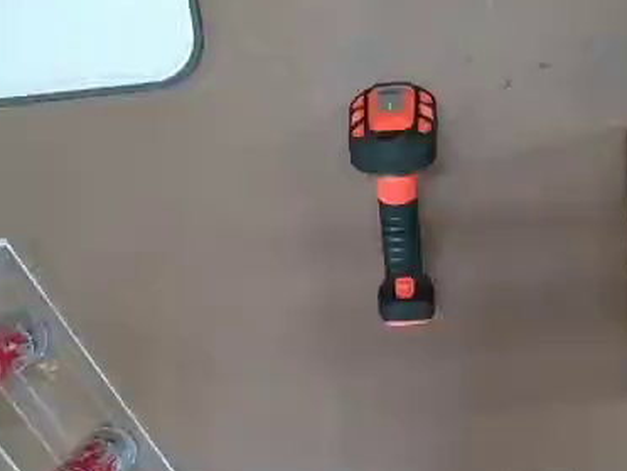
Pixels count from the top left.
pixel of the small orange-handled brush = Can't see any small orange-handled brush.
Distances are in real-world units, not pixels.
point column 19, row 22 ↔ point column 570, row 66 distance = 47.3cm.
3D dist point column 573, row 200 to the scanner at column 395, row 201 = 17.5cm.
